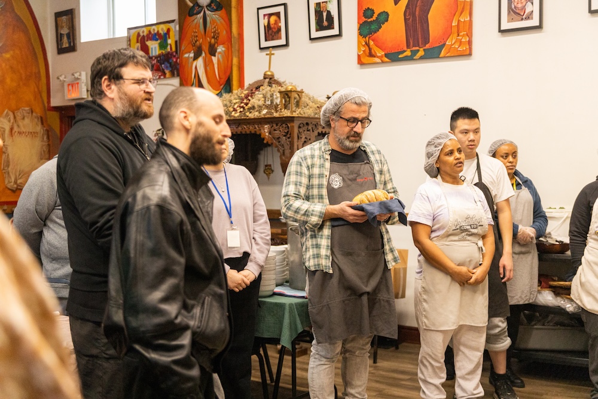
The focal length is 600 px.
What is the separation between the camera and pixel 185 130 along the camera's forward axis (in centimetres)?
187

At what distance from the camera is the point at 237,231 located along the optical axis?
3346mm

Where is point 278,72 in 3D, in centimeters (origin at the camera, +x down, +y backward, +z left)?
(-138, -645, 22)

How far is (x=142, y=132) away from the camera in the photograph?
2.47 metres

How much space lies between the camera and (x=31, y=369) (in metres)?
0.31

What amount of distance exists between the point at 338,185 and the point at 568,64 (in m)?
2.71

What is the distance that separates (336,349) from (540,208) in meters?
2.20

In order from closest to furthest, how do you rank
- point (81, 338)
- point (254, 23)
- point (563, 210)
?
point (81, 338), point (563, 210), point (254, 23)

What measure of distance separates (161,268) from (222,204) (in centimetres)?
170

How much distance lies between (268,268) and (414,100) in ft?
8.80

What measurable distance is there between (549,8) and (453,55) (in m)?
0.87

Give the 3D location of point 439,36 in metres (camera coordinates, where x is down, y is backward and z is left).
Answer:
(-1.51, -5.50, -1.30)

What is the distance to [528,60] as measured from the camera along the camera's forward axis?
5.16 meters

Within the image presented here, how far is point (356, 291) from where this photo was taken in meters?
3.43

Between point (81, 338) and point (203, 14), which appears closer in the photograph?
point (81, 338)

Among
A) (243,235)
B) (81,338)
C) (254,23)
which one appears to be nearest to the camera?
(81,338)

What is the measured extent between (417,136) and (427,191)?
208 cm

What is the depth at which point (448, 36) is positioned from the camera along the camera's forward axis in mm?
5461

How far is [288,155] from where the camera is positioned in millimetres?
5641

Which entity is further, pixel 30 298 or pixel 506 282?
pixel 506 282

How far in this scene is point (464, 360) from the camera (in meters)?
3.76

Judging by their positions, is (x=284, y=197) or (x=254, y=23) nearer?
(x=284, y=197)

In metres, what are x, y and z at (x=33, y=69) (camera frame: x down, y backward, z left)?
(-1.81, -8.32, 3.70)
